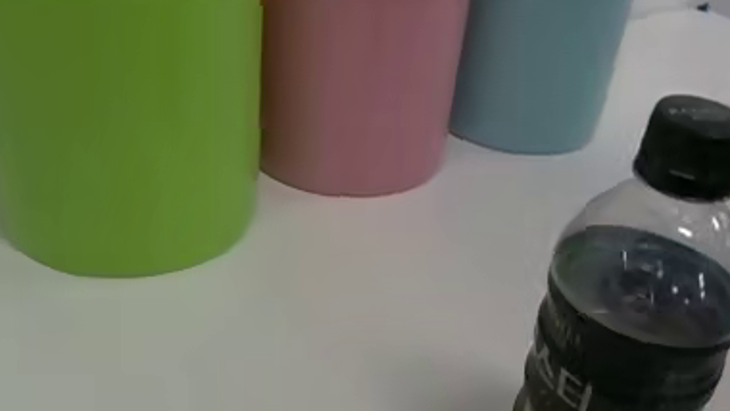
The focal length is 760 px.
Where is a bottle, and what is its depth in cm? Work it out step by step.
Location: (632, 386)
Edge pixels: (541, 303), (729, 352)
Size in pixels = √((729 - 541)² + (352 - 303)²) = 194 px
Real size ≈ 6.4 cm
Depth = focal length · real size / size in pixels = 760 · 6.4 / 194 = 25.1 cm
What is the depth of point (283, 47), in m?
0.47
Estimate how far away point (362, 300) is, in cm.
43.0
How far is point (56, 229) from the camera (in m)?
0.41
